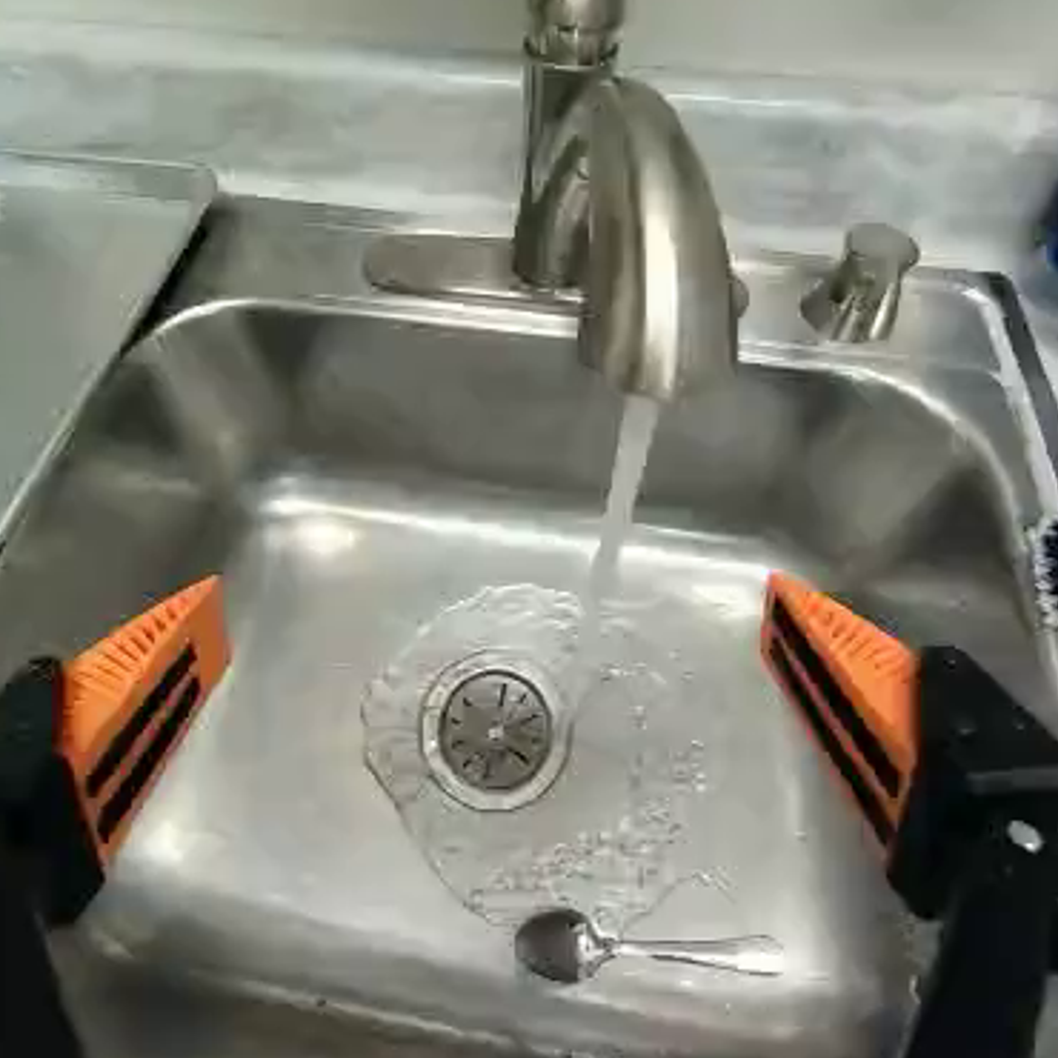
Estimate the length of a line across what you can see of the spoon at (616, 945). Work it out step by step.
Real size ≈ 16.9 cm
Endpoints: (516, 945), (779, 945)
Size in pixels = 779 - 516 = 263 px
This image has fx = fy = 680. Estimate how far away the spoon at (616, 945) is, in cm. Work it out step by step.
Distance from the camera = focal length × real size / size in pixels = 680 × 16.9 / 263 = 43.7 cm
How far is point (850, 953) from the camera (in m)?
0.422
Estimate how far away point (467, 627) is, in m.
0.557
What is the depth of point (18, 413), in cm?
42.2
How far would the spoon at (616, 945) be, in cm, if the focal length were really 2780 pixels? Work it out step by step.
Distance from the camera = focal length × real size / size in pixels = 2780 × 16.9 / 263 = 178.6 cm
